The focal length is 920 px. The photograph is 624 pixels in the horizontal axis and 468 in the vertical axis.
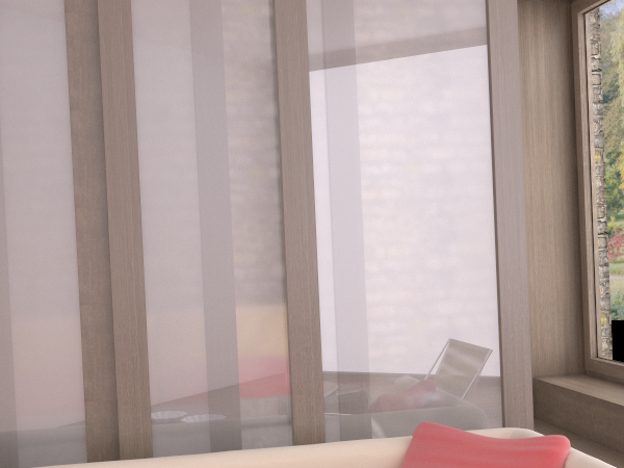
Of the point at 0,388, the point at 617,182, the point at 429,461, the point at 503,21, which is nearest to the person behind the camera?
the point at 429,461

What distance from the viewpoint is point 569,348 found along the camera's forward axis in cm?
562

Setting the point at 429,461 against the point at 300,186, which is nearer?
the point at 429,461

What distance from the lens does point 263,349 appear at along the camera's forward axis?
2.91 meters

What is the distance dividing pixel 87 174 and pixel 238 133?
0.48m

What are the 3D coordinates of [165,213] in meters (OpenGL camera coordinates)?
(-0.45, 0.06, -2.87)

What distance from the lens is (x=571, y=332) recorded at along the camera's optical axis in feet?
18.5

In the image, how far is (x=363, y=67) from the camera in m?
2.95

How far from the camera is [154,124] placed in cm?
287

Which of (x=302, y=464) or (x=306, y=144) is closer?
(x=302, y=464)

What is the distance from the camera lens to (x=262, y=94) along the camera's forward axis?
293 centimetres

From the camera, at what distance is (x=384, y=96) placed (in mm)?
2957

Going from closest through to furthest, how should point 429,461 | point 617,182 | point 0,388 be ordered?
point 429,461 < point 0,388 < point 617,182

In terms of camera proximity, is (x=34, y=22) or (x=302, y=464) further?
(x=34, y=22)

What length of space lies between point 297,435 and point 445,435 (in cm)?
50

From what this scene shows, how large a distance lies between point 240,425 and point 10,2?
1.48 metres

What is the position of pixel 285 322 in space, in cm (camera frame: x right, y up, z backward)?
(-8, -28, -293)

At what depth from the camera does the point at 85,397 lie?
2840 mm

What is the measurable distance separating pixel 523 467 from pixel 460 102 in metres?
1.20

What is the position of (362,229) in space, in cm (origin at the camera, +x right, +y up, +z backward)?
(16, 1, -293)

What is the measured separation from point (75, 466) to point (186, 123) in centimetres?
108

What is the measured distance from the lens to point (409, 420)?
9.67ft

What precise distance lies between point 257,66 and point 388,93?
1.39 ft
